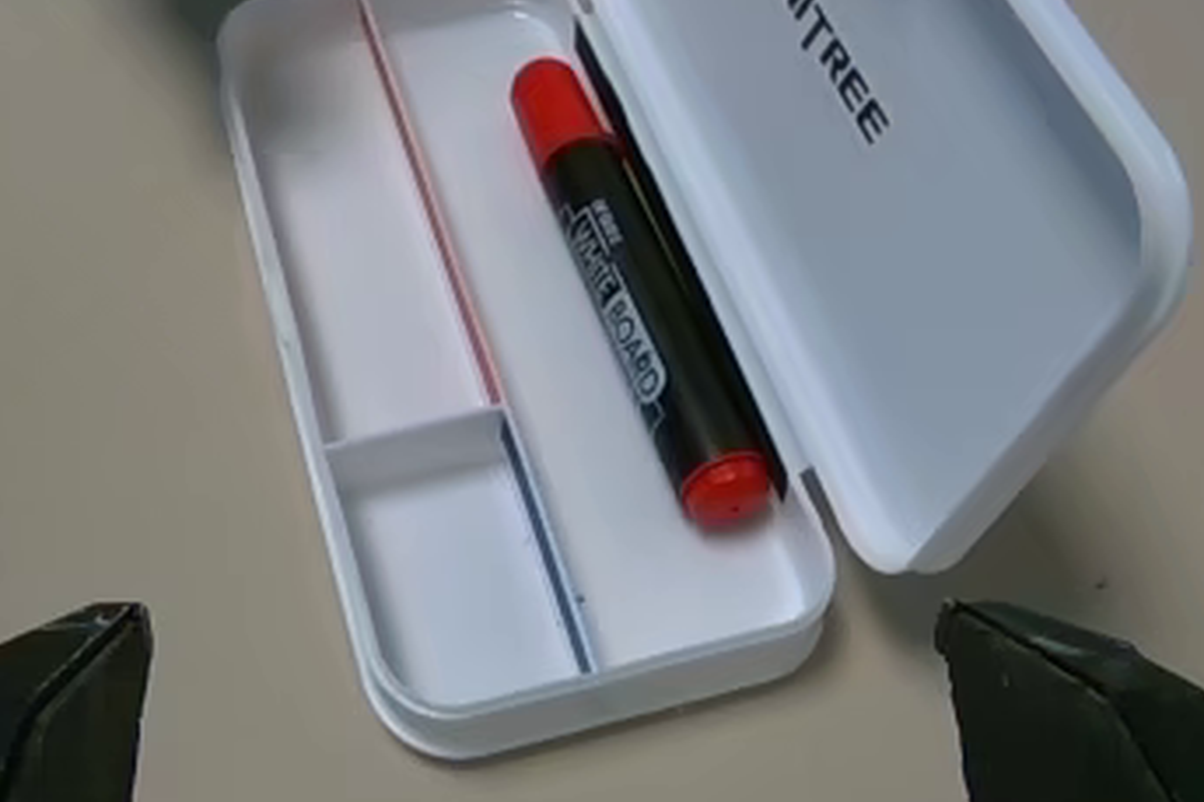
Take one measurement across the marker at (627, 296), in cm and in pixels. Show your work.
Actual size ≈ 1.8 cm
Edges: (595, 310), (682, 273)
Apparent size = √((682 - 595)² + (310 - 273)²) = 95 px
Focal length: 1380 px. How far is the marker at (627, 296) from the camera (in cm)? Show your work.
Distance = focal length × actual size / apparent size = 1380 × 1.8 / 95 = 26.1 cm
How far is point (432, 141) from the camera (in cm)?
31.6
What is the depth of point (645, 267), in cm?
27.3
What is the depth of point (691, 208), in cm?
28.3
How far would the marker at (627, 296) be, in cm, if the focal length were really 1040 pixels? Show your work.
Distance = focal length × actual size / apparent size = 1040 × 1.8 / 95 = 19.7 cm
